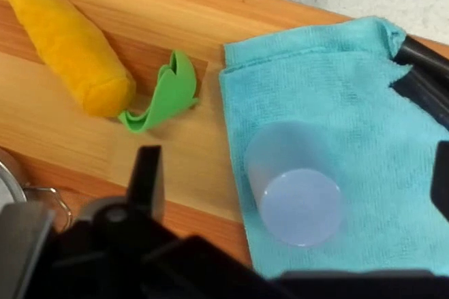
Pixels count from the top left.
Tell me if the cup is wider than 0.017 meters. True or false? true
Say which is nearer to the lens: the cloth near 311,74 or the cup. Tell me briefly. The cup, by the look of it.
